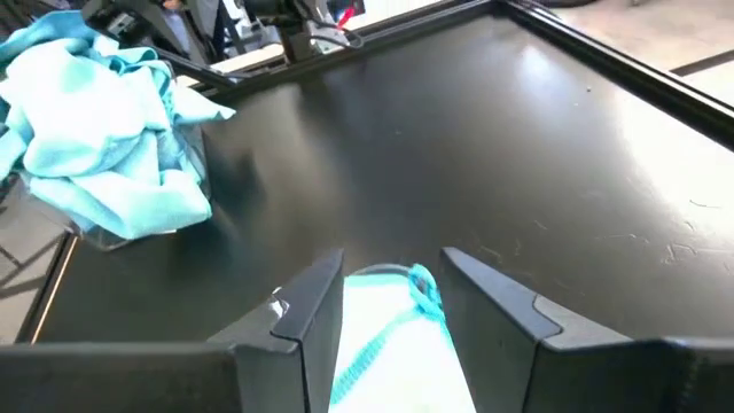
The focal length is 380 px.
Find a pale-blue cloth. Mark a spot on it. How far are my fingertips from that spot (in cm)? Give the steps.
Where the fingertips would meet: pixel (400, 269), depth ≈ 10.9 cm
Pale-blue cloth: pixel (100, 115), depth ≈ 34.3 cm
Forward = object depth - fingertip depth = 34.3 - 10.9 = 23.4 cm
Right of the fingertips ≈ -25.6 cm
Down from the fingertips ≈ -10.3 cm
Distance = sqrt(forward^2 + right^2 + down^2) = sqrt(23.4^2 + (-25.6)^2 + (-10.3)^2) = 36.2 cm
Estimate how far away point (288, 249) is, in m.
0.383
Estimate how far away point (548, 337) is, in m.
0.059
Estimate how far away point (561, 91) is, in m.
0.467
